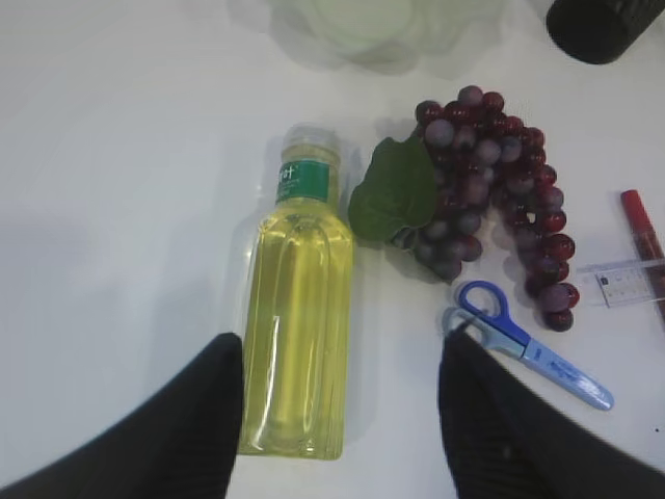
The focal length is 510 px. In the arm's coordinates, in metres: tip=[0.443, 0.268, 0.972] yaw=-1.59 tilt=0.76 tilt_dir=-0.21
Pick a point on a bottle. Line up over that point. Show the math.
Bottle: pixel (296, 337)
Going straight down, the gripper lands at: (284, 403)
Offset right in the image ≈ 0.005 m
Offset up in the image ≈ 0.034 m
Image right, in the arm's axes = (cos(yaw), sin(yaw)) = (cos(-1.59), sin(-1.59)) = (-0.019, -1.000)
Image up, in the arm's axes = (-sin(yaw), cos(yaw)) = (1.000, -0.019)
Move = offset right × image right + offset up × image up = 0.005 × (-0.019, -1.000) + 0.034 × (1.000, -0.019) = (0.034, -0.006) m
Target = tip + move = (0.443, 0.268) + (0.034, -0.006) = (0.477, 0.262) m
Distance to move = √(0.034² + (-0.006)²) = 0.035 m
Lined up to begin with (within 0.02 m)? 0.035 ≥ 0.02, so no
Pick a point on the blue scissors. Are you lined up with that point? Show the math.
Blue scissors: pixel (502, 335)
Going straight down, the gripper lands at: (284, 403)
Offset right in the image ≈ 0.150 m
Offset up in the image ≈ 0.050 m
Image right, in the arm's axes = (cos(yaw), sin(yaw)) = (cos(-1.59), sin(-1.59)) = (-0.019, -1.000)
Image up, in the arm's axes = (-sin(yaw), cos(yaw)) = (1.000, -0.019)
Move = offset right × image right + offset up × image up = 0.150 × (-0.019, -1.000) + 0.050 × (1.000, -0.019) = (0.047, -0.151) m
Target = tip + move = (0.443, 0.268) + (0.047, -0.151) = (0.490, 0.117) m
Distance to move = √(0.047² + (-0.151)²) = 0.158 m
Lined up (within 0.02 m)? 0.158 ≥ 0.02, so no
